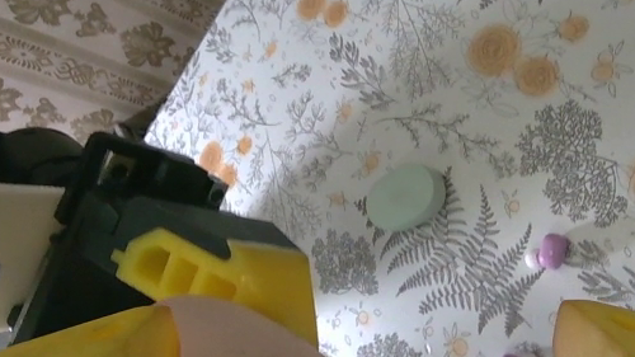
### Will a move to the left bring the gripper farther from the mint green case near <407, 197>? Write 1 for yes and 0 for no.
1

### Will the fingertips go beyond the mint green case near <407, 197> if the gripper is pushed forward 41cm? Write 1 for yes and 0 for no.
1

